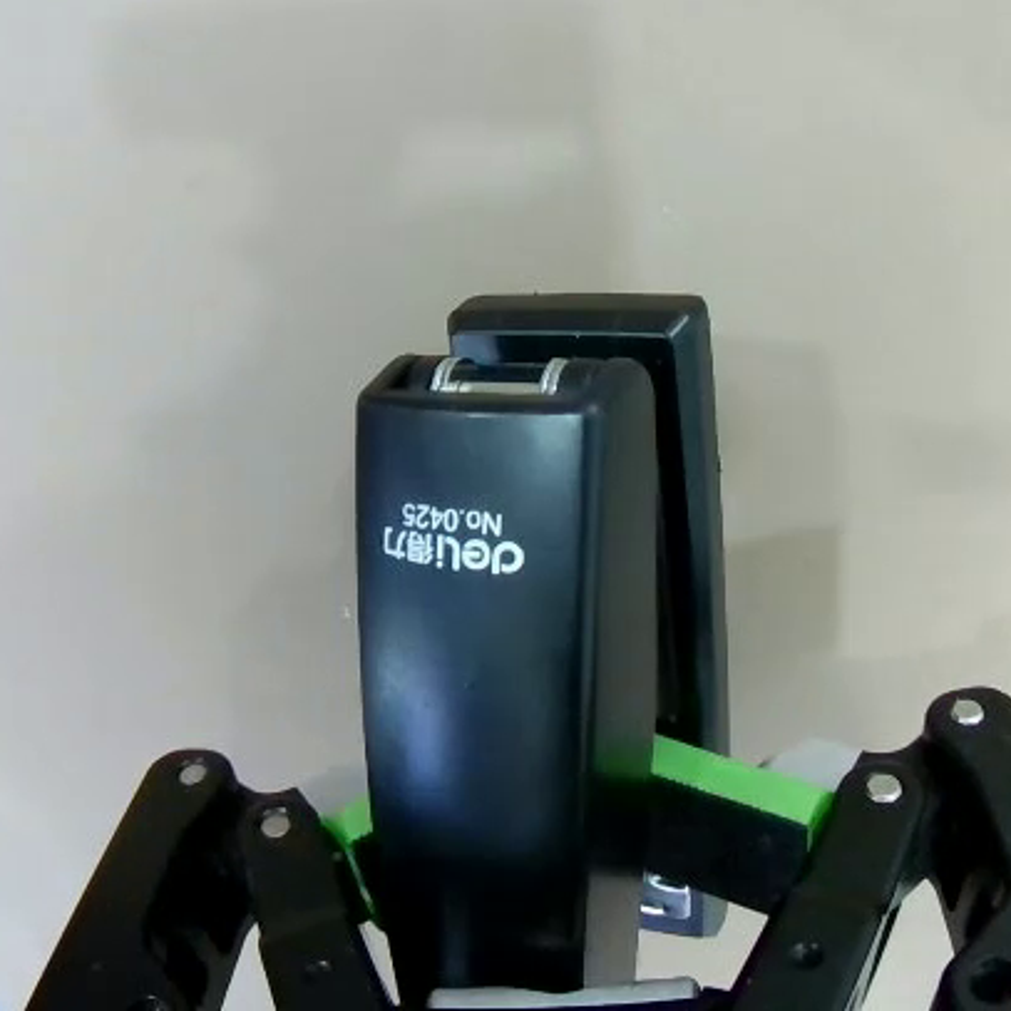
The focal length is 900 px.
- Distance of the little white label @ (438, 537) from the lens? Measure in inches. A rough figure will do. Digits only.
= 4
